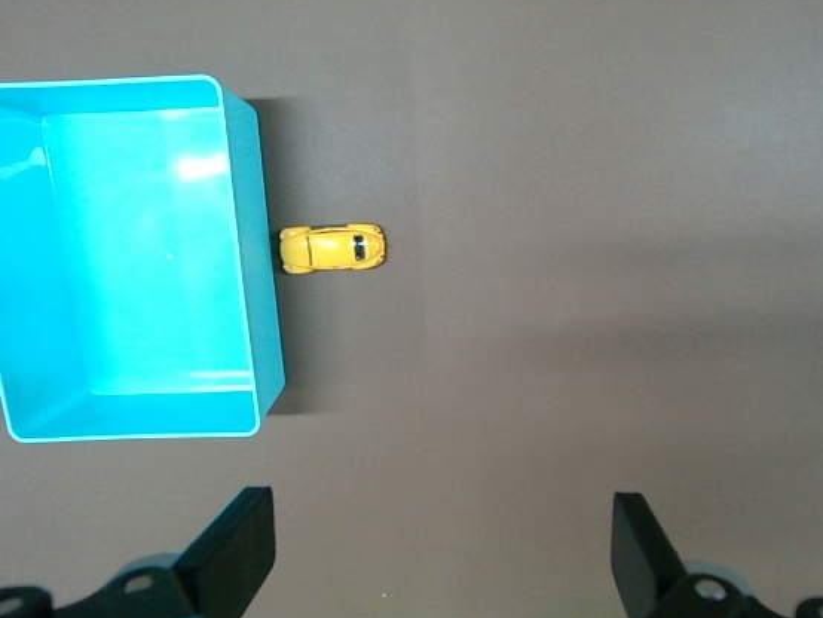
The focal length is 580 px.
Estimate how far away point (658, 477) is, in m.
0.649
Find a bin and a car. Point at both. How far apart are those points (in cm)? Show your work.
Bin: pixel (251, 244), depth ≈ 54.5 cm
Car: pixel (333, 247), depth ≈ 56.8 cm
Gap in the image plane ≈ 7.2 cm
Depth gap = 56.8 - 54.5 = 2.3 cm
Total distance = √(gap in the image plane² + depth gap²) = √(7.2² + 2.3²) = 7.6 cm
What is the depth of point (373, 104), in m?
0.574
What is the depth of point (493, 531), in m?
0.664
